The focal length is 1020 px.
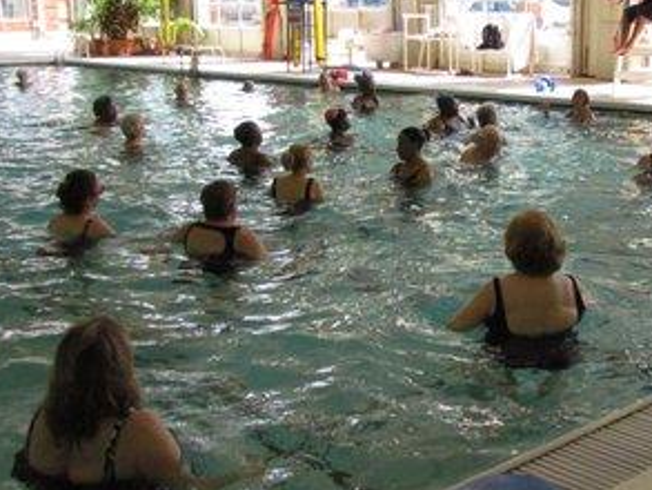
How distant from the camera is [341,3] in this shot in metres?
23.4

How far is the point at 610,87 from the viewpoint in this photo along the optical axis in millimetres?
14890

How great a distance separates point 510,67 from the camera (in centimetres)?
1733

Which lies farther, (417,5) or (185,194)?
(417,5)

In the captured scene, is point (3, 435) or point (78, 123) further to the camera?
point (78, 123)

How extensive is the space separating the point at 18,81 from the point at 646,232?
14.0 meters

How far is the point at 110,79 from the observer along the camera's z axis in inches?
812

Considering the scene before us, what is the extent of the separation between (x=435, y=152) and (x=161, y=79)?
35.9ft

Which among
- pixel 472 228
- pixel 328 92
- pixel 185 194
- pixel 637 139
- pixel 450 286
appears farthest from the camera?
pixel 328 92

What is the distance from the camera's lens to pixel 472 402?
13.8 ft

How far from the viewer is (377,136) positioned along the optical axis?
1169 centimetres

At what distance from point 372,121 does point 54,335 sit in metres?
8.13

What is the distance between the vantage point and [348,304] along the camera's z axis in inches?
222

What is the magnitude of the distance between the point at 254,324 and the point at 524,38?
524 inches

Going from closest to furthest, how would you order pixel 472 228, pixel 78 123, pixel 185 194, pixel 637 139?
pixel 472 228, pixel 185 194, pixel 637 139, pixel 78 123

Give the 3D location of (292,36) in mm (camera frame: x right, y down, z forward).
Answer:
(-647, -4116, 20334)

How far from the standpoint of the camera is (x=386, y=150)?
1072 cm

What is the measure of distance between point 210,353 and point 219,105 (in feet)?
35.6

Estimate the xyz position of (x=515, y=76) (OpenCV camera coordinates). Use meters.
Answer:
(3.23, -2.87, 17.20)

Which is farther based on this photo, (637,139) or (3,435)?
(637,139)

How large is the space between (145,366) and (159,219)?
3.22 metres

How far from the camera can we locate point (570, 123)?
1211 cm

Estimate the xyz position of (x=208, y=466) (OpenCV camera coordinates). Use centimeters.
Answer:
(-42, 80, 378)
